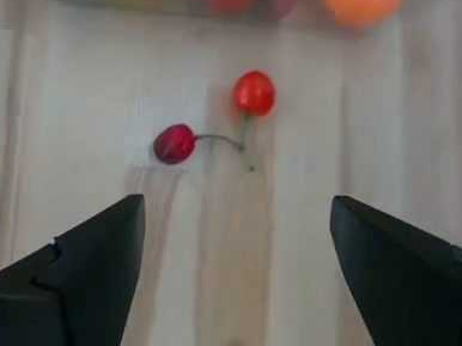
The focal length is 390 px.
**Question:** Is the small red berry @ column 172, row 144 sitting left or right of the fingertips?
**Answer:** I'd say left.

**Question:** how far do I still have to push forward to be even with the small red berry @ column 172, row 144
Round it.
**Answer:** Roughly 9 centimeters.

